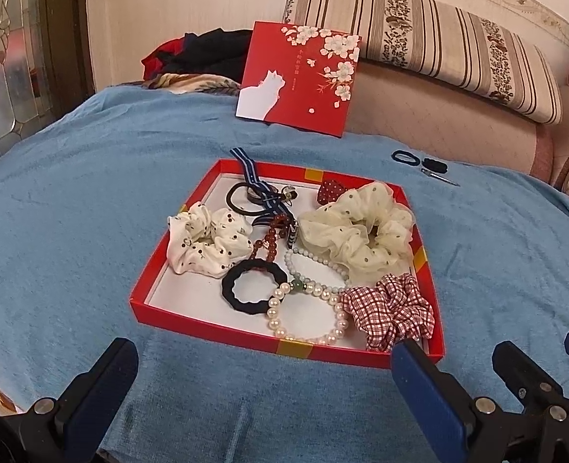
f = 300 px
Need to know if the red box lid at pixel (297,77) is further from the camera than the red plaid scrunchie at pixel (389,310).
Yes

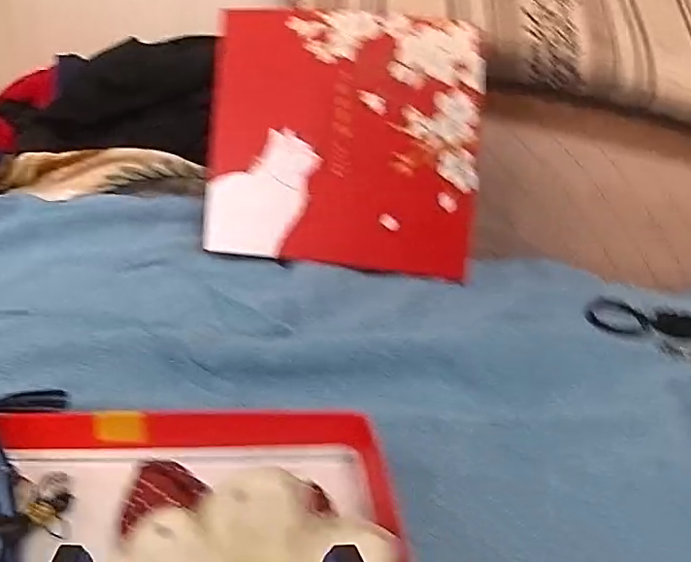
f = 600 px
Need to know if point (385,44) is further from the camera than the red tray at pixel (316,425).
Yes

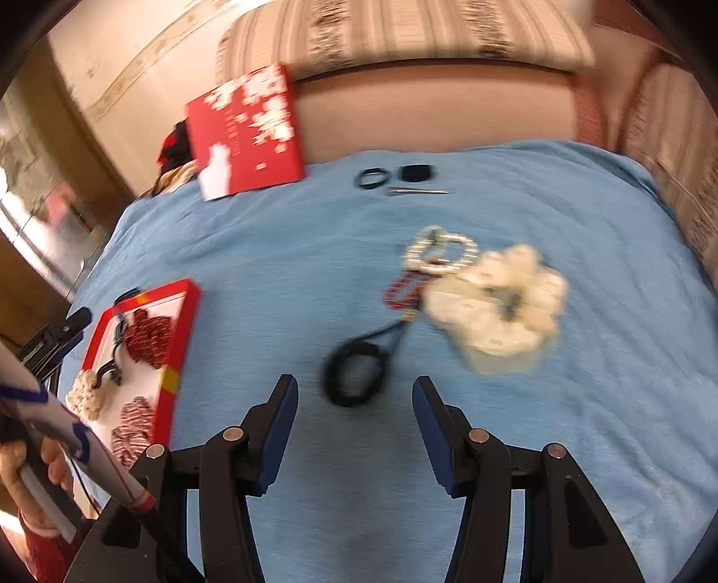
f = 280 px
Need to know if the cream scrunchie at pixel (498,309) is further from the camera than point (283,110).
No

